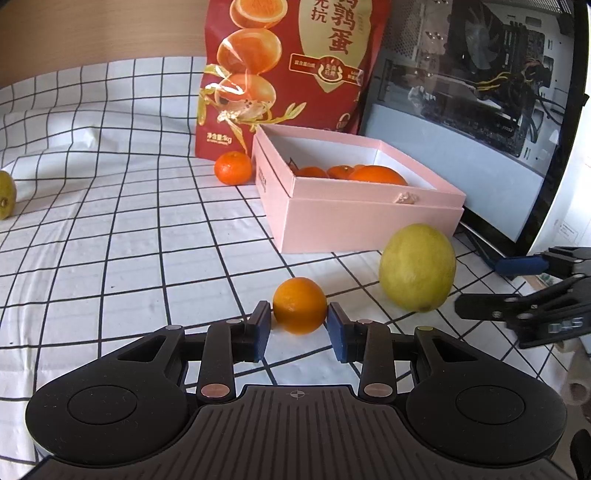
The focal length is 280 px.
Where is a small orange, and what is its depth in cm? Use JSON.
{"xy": [300, 305], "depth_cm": 14.3}
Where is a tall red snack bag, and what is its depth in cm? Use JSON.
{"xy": [291, 74], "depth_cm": 32.4}
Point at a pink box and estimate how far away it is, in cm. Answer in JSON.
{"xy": [354, 217], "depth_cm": 22.5}
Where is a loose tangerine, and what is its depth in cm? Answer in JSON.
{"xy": [233, 167], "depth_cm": 30.9}
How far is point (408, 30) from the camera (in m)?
0.331
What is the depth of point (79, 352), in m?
0.116
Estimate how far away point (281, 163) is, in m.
0.220
